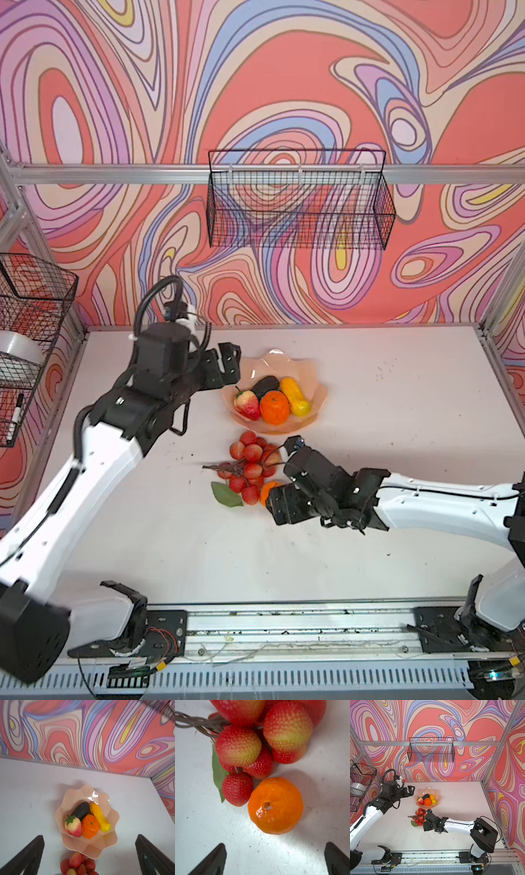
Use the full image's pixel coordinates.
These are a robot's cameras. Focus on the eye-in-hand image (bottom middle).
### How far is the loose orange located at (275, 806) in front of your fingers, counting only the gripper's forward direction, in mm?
approximately 27 millimetres

